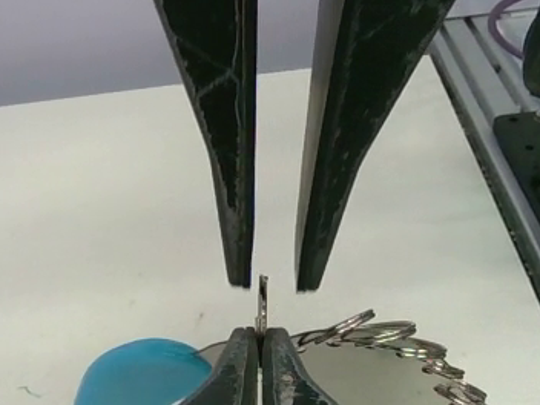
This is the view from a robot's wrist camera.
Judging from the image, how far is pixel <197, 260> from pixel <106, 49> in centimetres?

35.6

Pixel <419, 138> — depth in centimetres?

50.1

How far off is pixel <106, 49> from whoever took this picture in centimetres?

67.6

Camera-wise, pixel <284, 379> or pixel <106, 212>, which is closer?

pixel <284, 379>

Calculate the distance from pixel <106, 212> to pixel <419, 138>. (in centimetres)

26.0

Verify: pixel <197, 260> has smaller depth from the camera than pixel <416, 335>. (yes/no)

No.

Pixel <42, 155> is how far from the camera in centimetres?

55.0

